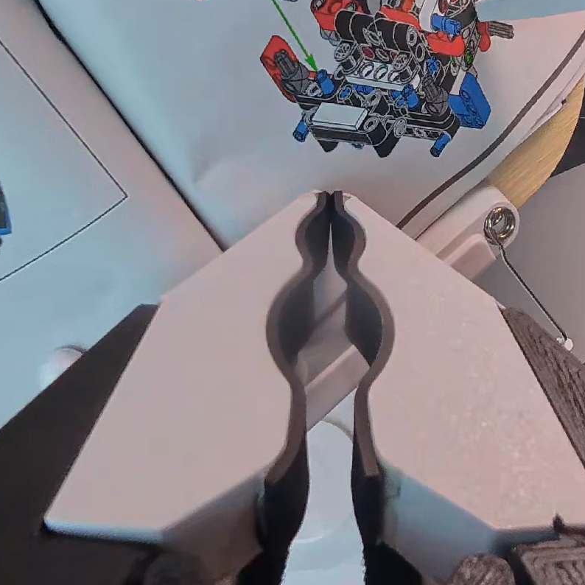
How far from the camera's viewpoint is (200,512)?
0.224ft

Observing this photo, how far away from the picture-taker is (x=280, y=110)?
137 millimetres

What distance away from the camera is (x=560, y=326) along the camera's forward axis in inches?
12.56

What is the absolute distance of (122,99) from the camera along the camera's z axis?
0.13 m

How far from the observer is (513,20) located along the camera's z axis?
161 mm

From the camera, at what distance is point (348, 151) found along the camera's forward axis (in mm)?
146

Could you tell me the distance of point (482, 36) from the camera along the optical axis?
0.16m
